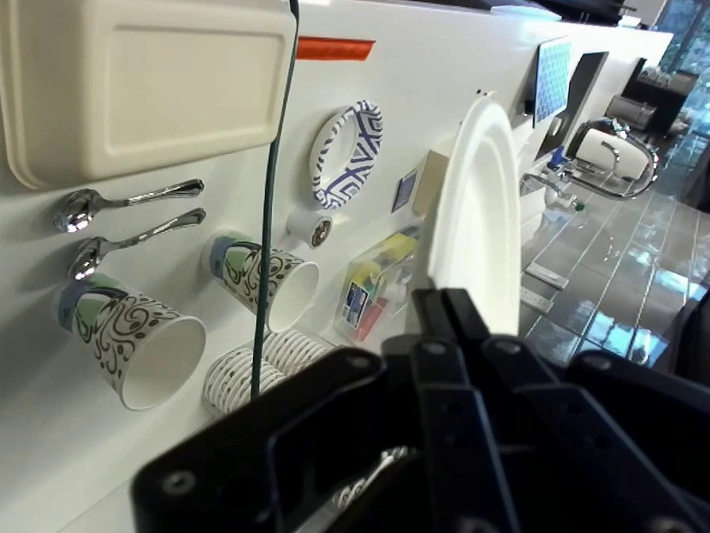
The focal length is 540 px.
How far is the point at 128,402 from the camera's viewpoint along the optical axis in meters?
0.411

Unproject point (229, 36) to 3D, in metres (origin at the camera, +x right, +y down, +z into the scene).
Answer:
(-0.090, -0.164, 0.386)

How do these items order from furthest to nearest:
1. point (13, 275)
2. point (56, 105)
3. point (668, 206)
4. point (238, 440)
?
point (668, 206), point (13, 275), point (56, 105), point (238, 440)

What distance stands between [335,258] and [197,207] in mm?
370

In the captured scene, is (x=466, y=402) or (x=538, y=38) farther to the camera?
(x=538, y=38)

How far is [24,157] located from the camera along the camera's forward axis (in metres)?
0.328

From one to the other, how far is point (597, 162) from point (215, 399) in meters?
2.060

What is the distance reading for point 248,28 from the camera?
39.7cm

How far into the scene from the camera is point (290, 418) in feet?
0.329

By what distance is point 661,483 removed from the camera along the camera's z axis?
0.077 meters

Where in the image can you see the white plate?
[484,214]

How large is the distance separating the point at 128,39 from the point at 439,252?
0.826 feet

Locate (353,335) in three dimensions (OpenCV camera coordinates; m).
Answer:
(-0.004, 0.129, 1.007)

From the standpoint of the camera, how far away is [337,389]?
4.33 inches

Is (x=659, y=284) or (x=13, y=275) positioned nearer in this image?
(x=13, y=275)

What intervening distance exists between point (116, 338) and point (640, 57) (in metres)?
3.220

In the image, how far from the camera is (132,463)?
67.4 cm

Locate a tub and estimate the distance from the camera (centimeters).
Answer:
[143, 82], 33.9 centimeters

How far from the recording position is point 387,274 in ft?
3.337
